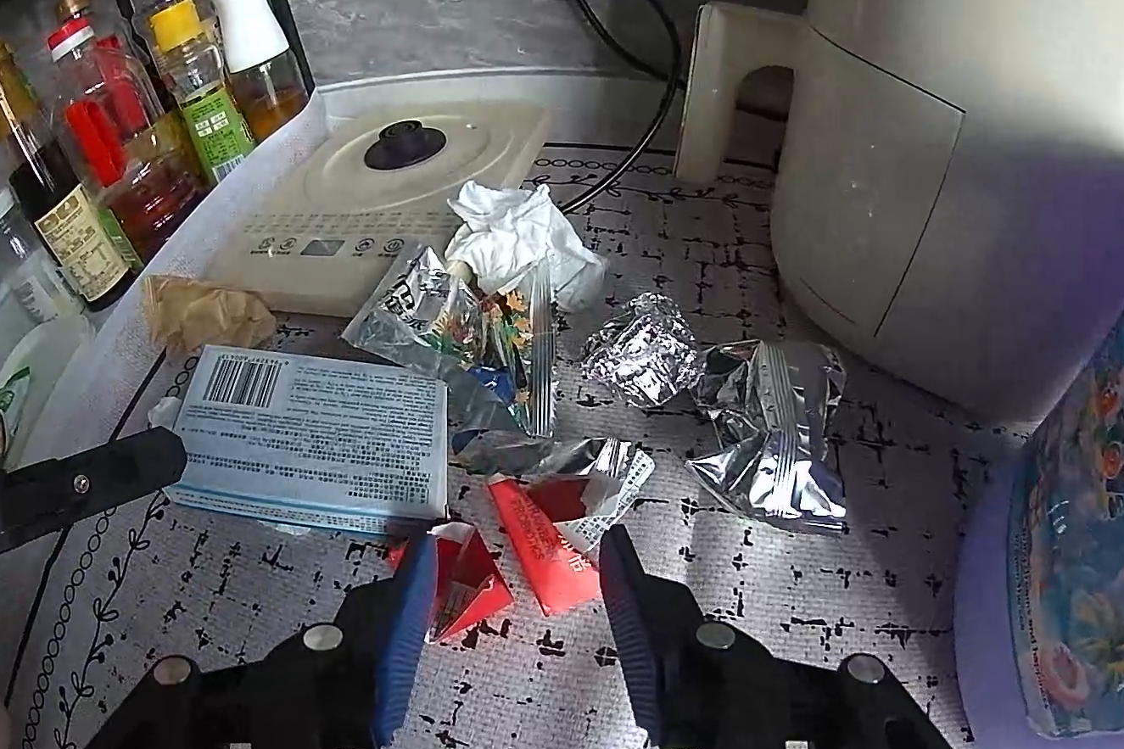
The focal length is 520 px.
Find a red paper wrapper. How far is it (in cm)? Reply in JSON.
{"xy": [564, 579], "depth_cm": 15.3}
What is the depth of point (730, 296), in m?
0.242
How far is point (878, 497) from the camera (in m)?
0.173
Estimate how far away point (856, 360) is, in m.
0.212
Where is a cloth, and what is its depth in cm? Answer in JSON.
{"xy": [507, 231], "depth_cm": 20.9}
